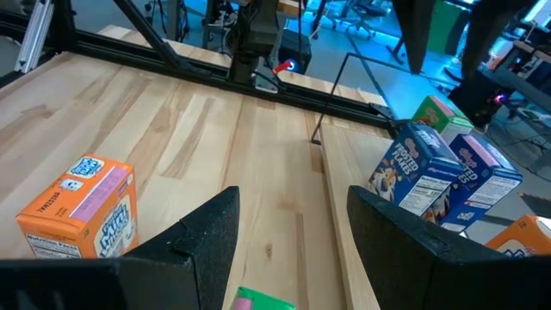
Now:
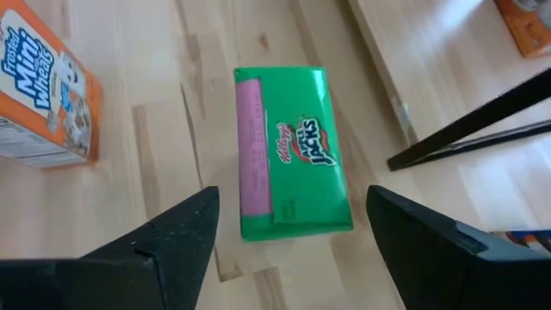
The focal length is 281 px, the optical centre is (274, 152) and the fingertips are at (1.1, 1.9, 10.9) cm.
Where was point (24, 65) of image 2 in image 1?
[112, 227]
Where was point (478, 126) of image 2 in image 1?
out of view
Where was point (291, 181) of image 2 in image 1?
out of view
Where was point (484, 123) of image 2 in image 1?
out of view
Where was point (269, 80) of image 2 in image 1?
[258, 303]
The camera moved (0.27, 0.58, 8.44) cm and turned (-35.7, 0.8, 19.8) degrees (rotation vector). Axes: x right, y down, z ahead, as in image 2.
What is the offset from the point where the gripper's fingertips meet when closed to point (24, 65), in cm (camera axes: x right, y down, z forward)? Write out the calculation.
In image 1: (112, 227)
Lens distortion: small
With the camera's turn undone = (112, 227) rotated by (35.7, -0.8, -19.8) degrees = (115, 102)
Disparity in x = 115 - 24 = 91 px
Pixels from centre = 115 - 274 = -159 px
Depth = (focal length * move right - pixels from centre * move ahead) / disparity = (281 * 0.27 - (-159) * 8.44) / 91 = (75.87 - (-1341.96)) / 91 = 1417.83 / 91 = 15.6 cm
Right of the camera: about -14.1 cm
Down from the camera: about -4.9 cm
Offset = (right, down, depth) - fingertips = (-14.1, -4.9, 15.6) - (1.1, 1.9, 10.9) = (-15.2, -6.8, 4.7) cm
Would the fingertips close on that exact spot? no
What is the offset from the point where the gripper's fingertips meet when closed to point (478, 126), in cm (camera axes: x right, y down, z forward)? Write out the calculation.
In image 1: out of view, so can't triangulate
Depth: about 14.6 cm
Right of the camera: about 10.8 cm
Down from the camera: about -1.4 cm
Offset = (right, down, depth) - fingertips = (10.8, -1.4, 14.6) - (1.1, 1.9, 10.9) = (9.7, -3.3, 3.7) cm
Would the fingertips close on that exact spot? no
